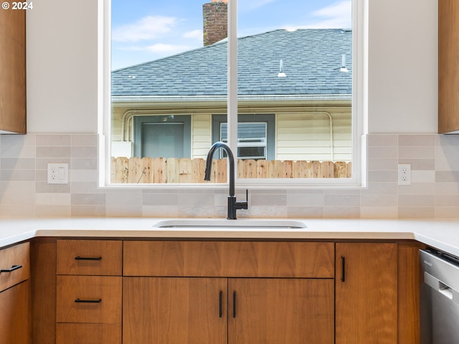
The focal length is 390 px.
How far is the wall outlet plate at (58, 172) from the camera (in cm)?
213.1
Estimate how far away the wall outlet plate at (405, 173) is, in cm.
206.4
